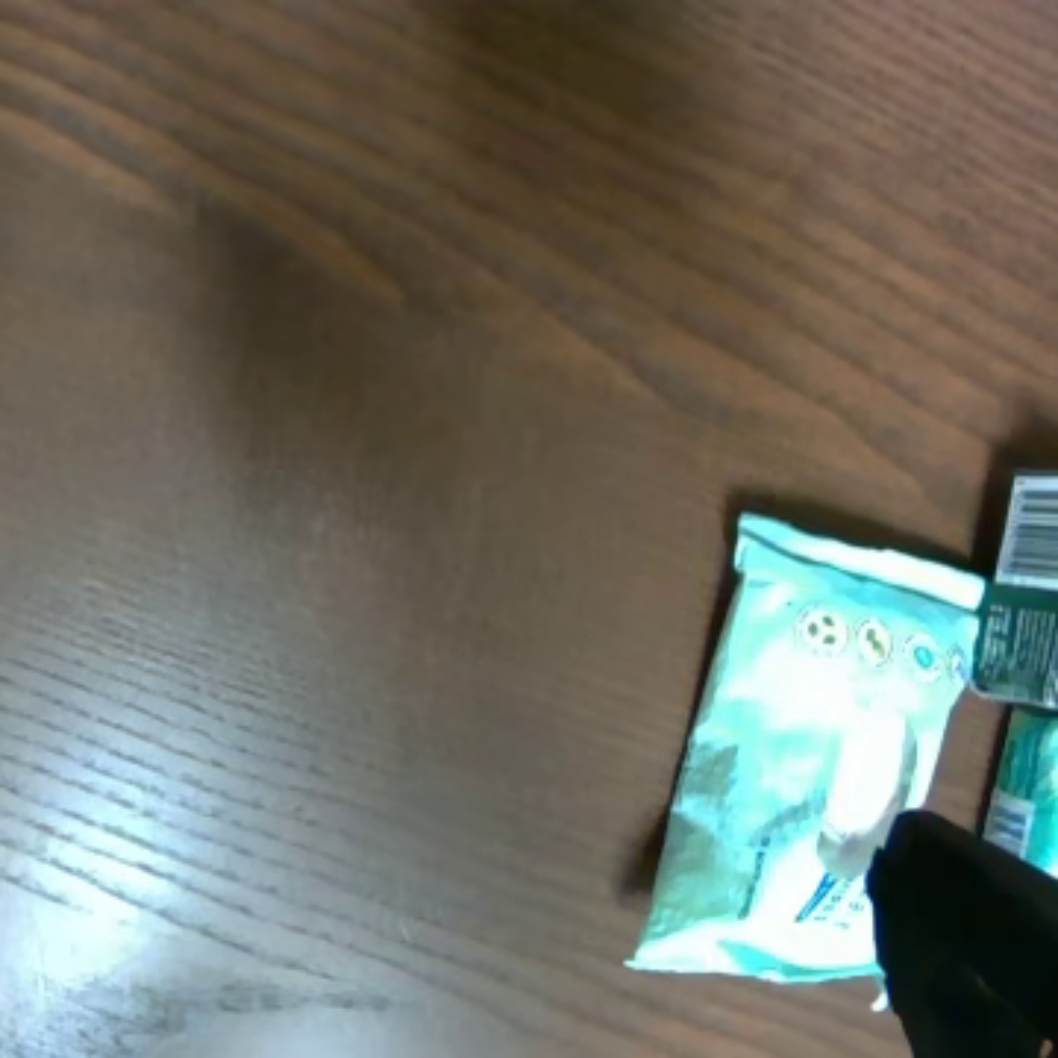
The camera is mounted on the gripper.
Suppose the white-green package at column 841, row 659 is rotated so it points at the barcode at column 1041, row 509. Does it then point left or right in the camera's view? right
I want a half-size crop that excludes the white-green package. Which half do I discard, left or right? right
